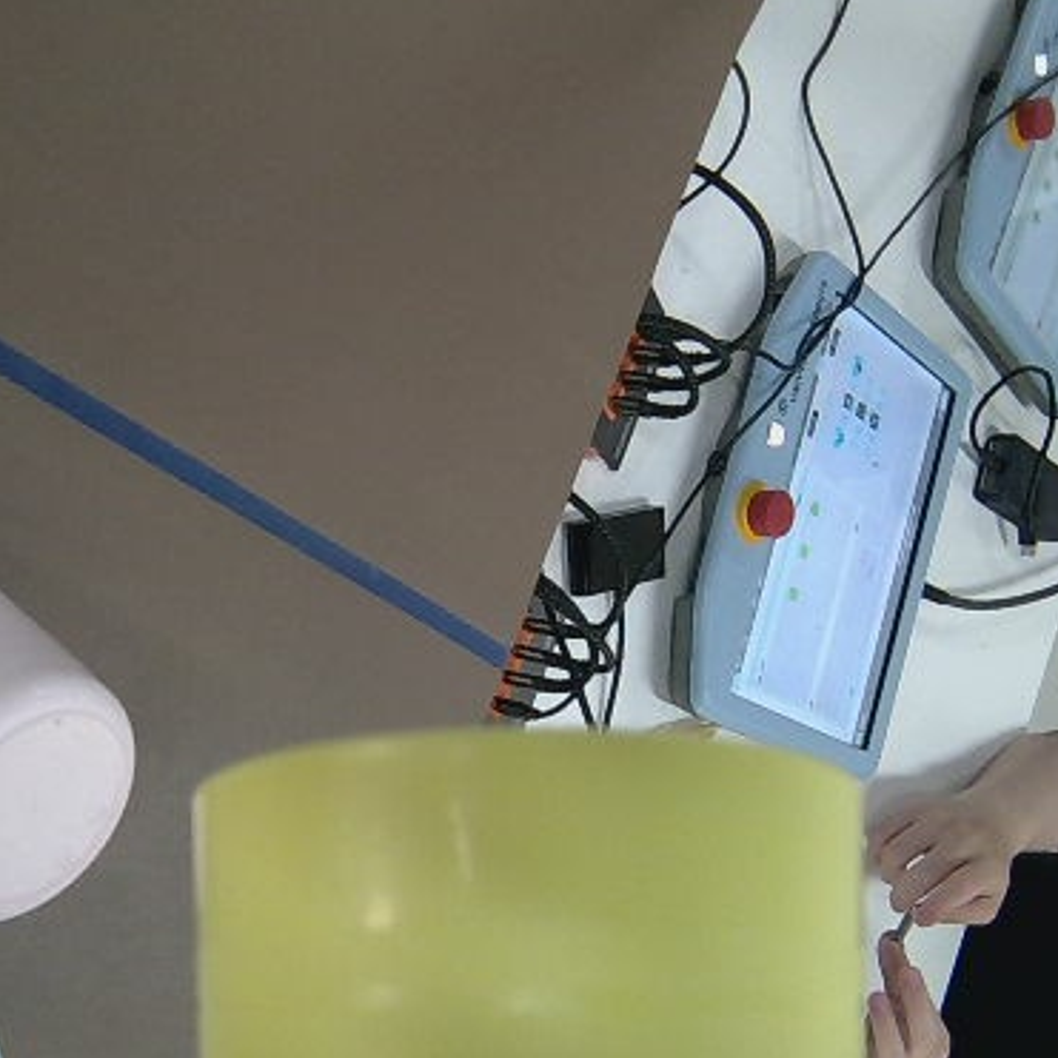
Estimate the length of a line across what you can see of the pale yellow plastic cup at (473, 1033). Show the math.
Physical size ≈ 5.2 cm
Edges: (203, 1033), (859, 1033)
Apparent size = 859 - 203 = 656 px
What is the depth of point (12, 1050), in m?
0.449
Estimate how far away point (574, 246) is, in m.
0.566
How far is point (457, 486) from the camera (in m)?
0.541
